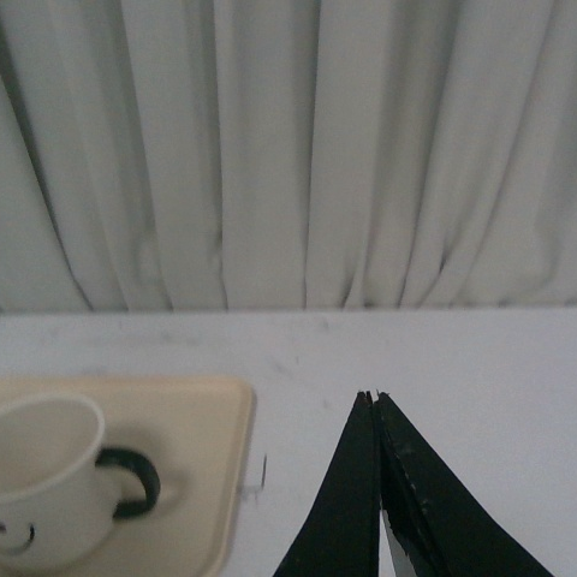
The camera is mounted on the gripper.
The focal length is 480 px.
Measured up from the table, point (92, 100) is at 28 cm.
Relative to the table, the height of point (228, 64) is 31 cm.
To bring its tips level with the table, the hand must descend 28 cm.
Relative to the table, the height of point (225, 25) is 34 cm.
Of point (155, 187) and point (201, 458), point (201, 458) is lower.
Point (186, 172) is 20 cm above the table.
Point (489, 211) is 15 cm above the table.
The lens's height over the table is 35 cm.
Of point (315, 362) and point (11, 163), point (11, 163) is higher.
